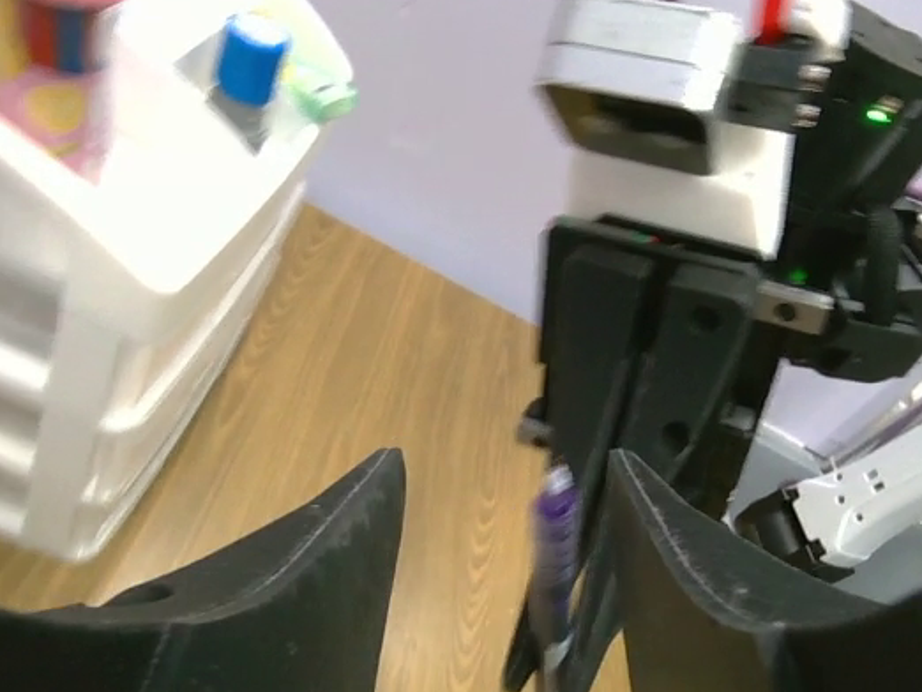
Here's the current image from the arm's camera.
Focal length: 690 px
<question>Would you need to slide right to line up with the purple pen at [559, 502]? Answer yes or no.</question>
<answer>yes</answer>
